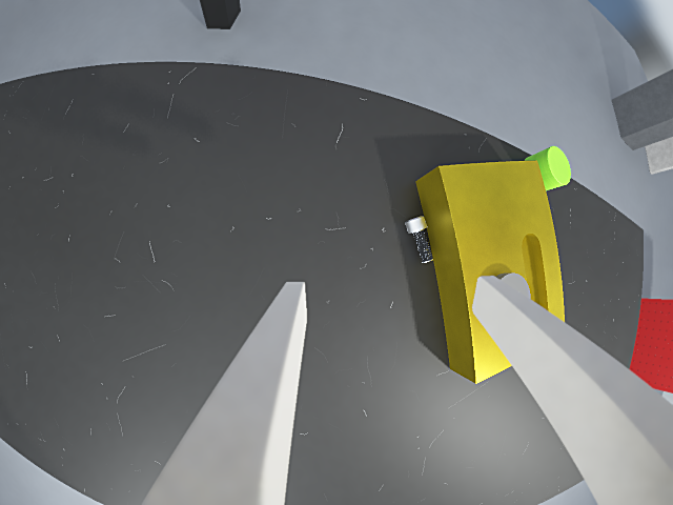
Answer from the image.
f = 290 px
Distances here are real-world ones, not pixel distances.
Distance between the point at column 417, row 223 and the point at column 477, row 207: 56 mm
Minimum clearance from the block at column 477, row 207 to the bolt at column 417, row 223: 5 mm
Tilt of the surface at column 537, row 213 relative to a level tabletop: 0°
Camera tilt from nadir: 10°
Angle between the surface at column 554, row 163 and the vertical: 89°
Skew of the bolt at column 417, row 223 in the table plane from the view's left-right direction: 71°
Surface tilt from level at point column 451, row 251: 90°
